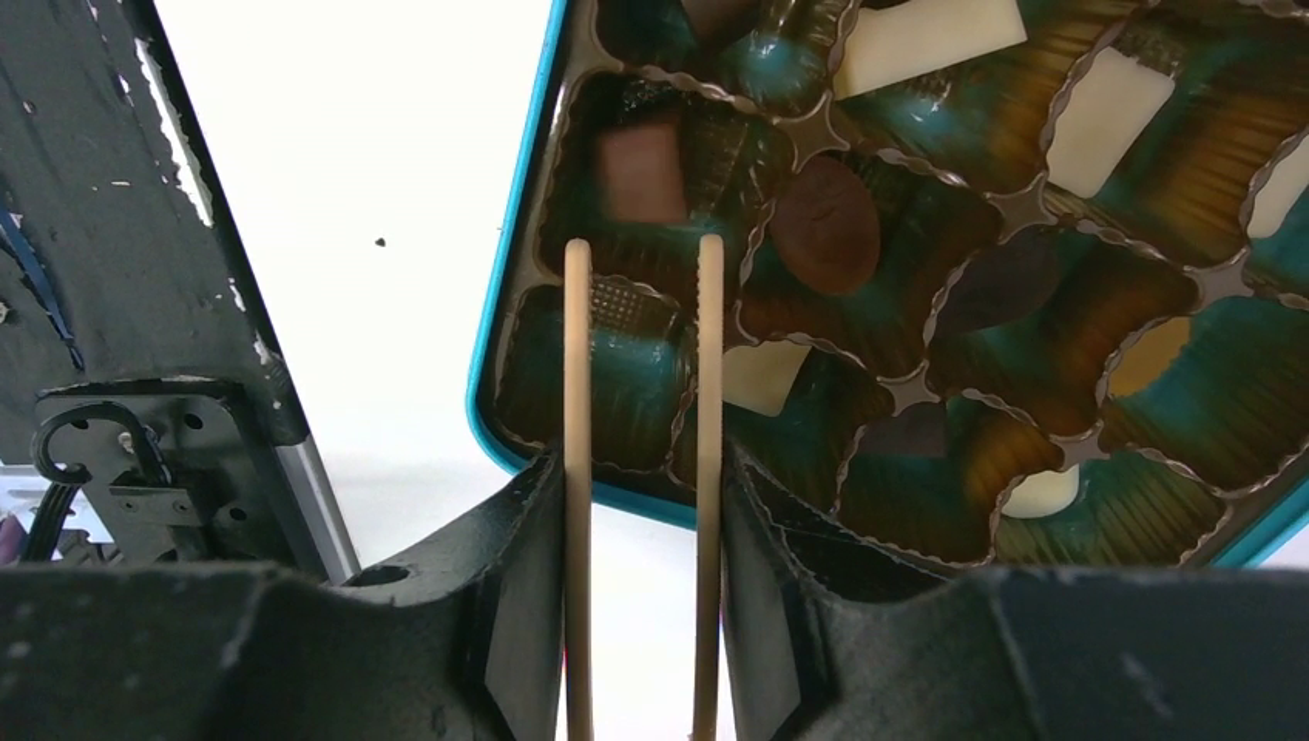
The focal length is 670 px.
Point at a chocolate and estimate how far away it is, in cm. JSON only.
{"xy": [825, 227], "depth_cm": 14.5}
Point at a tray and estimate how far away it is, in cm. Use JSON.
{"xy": [1147, 278], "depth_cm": 13.9}
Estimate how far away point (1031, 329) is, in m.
0.155
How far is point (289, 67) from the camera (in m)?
0.167
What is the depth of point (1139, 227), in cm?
13.8
